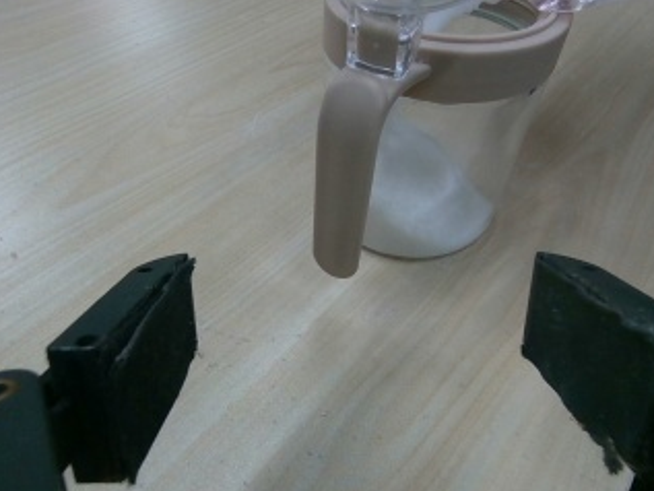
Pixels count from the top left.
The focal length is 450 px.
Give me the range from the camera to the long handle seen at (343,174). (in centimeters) 12.9 cm.
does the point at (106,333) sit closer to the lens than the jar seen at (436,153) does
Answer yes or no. Yes.
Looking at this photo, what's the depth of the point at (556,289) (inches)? 3.2 in.
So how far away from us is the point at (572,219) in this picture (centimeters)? 21.3 cm.
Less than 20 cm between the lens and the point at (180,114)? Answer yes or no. No.
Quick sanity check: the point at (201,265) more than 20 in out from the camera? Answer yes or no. No.
